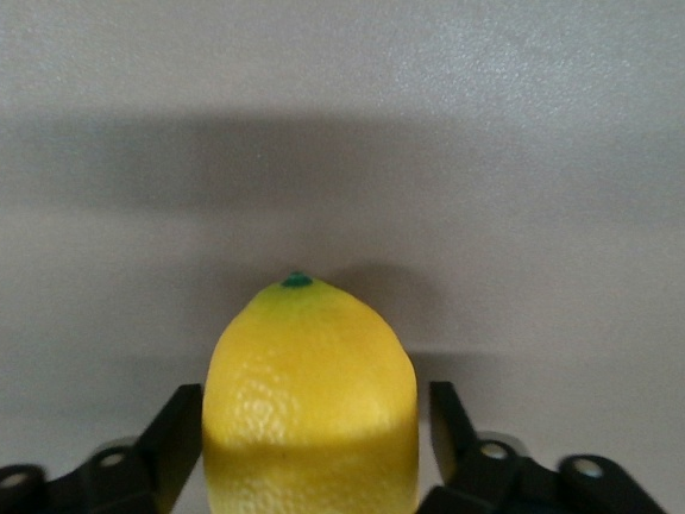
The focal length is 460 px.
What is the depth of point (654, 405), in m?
0.162
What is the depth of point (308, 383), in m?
0.115
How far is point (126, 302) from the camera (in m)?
0.163
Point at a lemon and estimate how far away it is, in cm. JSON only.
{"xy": [310, 392], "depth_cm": 11.4}
